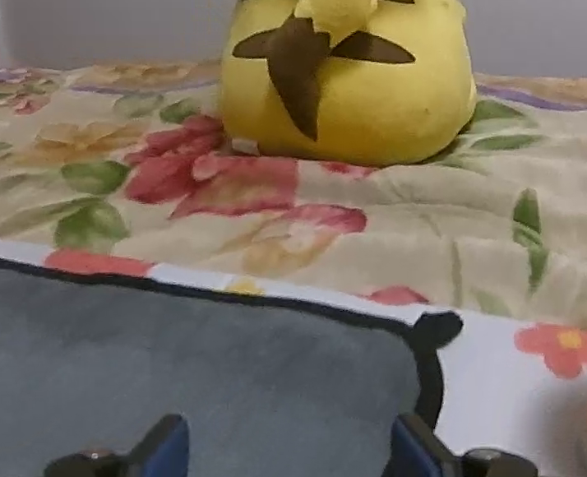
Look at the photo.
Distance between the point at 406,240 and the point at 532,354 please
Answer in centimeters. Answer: 15.0 cm
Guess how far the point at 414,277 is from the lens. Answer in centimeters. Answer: 37.2 cm
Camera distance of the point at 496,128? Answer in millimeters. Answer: 606 mm
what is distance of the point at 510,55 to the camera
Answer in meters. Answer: 1.404 m
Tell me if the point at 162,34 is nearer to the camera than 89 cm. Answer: no
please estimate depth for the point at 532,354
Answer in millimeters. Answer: 278 mm
